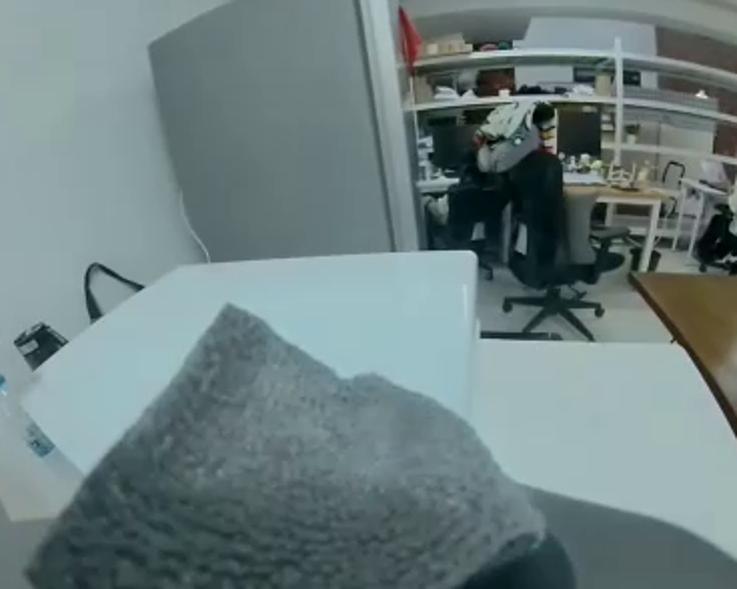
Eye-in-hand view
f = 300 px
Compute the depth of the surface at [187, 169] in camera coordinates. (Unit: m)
Close to 0.648 m.
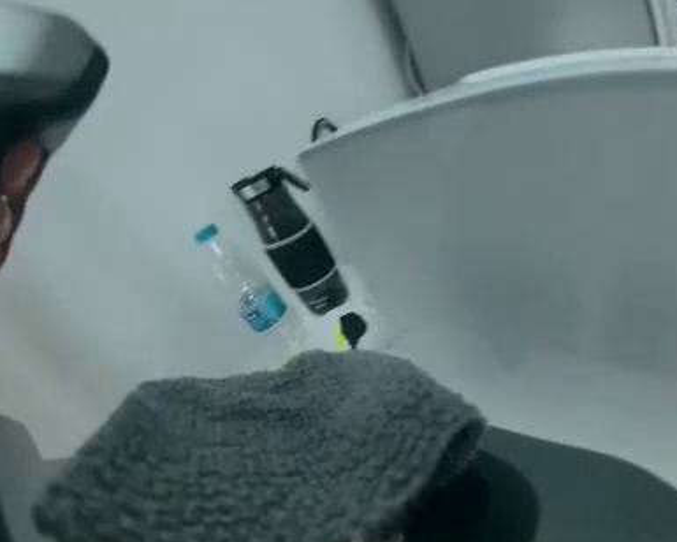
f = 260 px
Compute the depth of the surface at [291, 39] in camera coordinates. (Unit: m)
Close to 0.435 m.
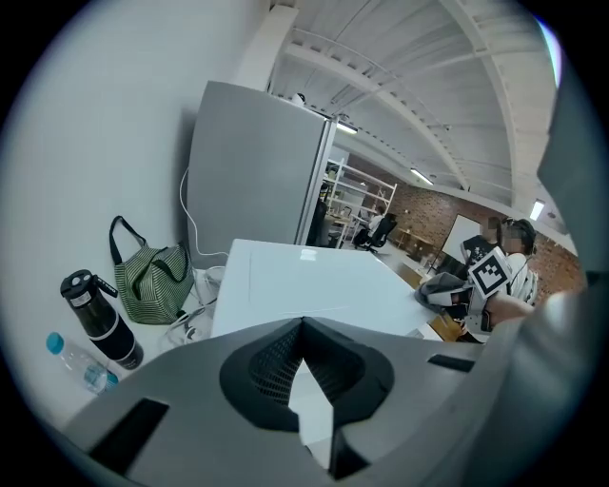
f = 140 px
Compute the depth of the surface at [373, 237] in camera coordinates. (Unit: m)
Close to 3.099 m.
